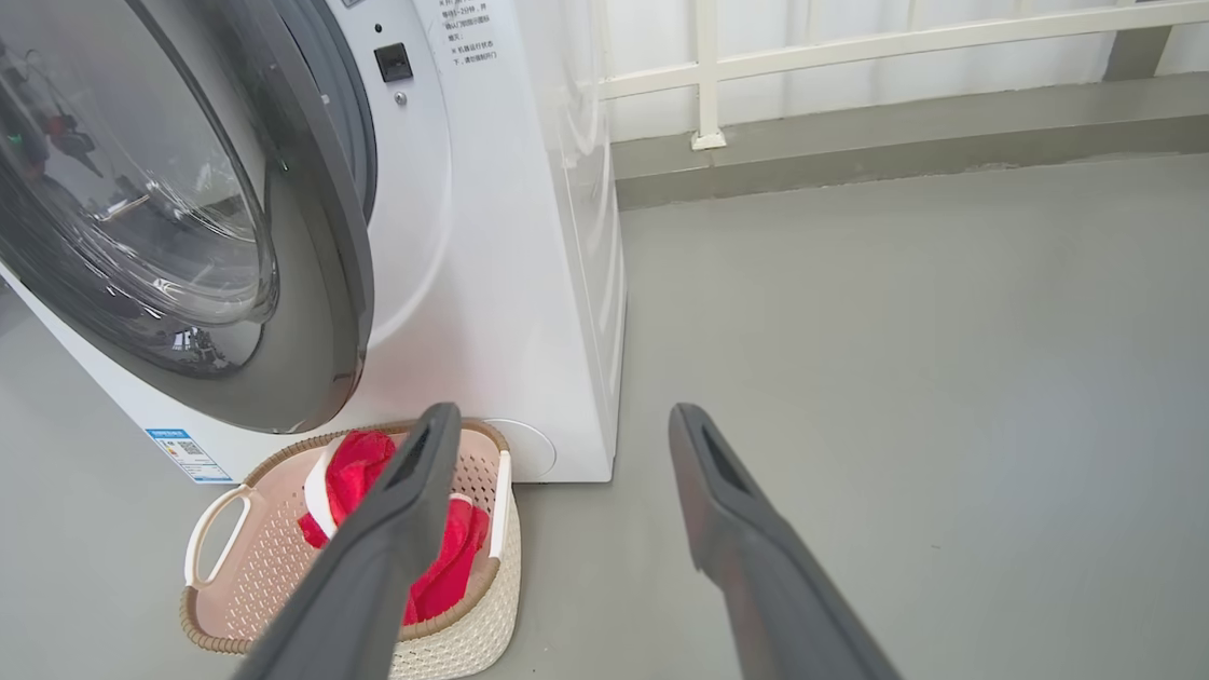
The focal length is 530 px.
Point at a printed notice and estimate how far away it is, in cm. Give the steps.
Location: (176, 443)
Endpoints: (162, 429), (216, 483)
Size in pixels = √((216 - 162)² + (483 - 429)²) = 76 px
Physical size ≈ 10.7 cm
Distance from the camera = focal length × physical size / size in pixels = 530 × 10.7 / 76 = 74.6 cm
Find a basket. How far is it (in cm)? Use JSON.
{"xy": [449, 648], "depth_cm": 44.1}
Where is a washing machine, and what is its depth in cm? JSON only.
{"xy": [258, 143], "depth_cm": 25.7}
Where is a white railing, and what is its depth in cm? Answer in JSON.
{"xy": [1010, 27], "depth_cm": 101.3}
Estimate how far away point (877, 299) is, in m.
0.812
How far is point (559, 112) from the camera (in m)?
0.417
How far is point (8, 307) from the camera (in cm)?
164.3
